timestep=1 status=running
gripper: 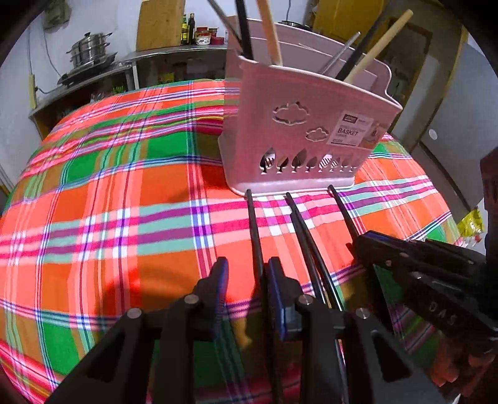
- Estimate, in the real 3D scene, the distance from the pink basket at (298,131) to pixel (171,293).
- About 13.7 cm.
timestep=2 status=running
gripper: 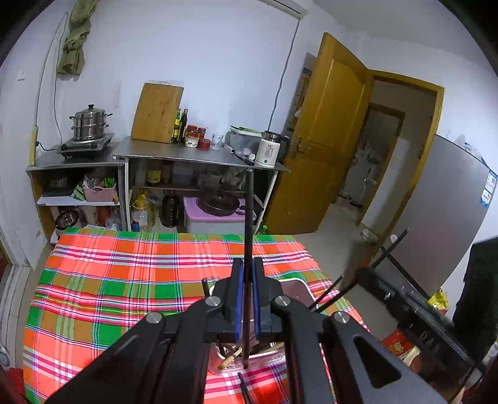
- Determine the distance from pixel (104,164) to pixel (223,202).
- approx 87.2 cm
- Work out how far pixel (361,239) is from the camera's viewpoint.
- It's about 238.6 cm away.
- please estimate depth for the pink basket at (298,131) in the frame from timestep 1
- I'd say 12.0 cm.
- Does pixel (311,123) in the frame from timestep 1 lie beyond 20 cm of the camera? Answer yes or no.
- no
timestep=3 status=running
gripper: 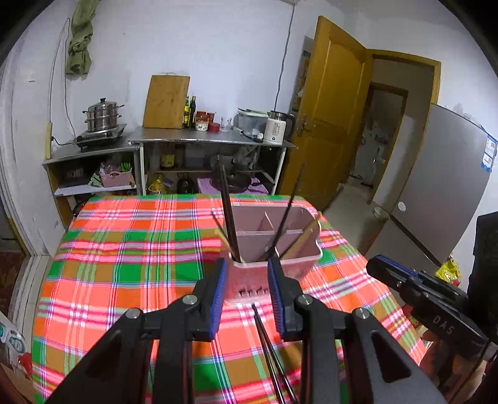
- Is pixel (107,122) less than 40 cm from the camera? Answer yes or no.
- no
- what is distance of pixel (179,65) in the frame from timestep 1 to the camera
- It's about 96.1 cm away.
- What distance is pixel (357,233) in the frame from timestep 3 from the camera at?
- I'd say 187.5 cm.
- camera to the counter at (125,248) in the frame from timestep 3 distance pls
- The depth is 33.0 cm.
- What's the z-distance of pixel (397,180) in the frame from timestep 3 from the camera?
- Approximately 214.0 cm.
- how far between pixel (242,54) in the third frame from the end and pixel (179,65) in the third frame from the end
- Around 135.7 cm, point to point.
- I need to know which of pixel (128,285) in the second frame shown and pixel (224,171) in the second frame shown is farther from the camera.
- It would be pixel (224,171) in the second frame shown.
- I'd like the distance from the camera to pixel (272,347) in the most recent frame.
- 23.7 cm or so.
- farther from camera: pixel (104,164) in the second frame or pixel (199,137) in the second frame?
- That's pixel (199,137) in the second frame.
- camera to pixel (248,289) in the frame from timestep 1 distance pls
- Its depth is about 11.8 cm.
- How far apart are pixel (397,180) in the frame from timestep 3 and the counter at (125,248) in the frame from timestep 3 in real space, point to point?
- roughly 309.7 cm
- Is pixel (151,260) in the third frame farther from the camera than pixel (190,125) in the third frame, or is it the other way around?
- The farther one is pixel (190,125) in the third frame.
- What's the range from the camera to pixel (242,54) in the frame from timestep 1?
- Pixel (242,54) in the frame from timestep 1 sits about 8.3 cm away.
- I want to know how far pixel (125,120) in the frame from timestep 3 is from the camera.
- Pixel (125,120) in the frame from timestep 3 sits about 116.2 cm away.
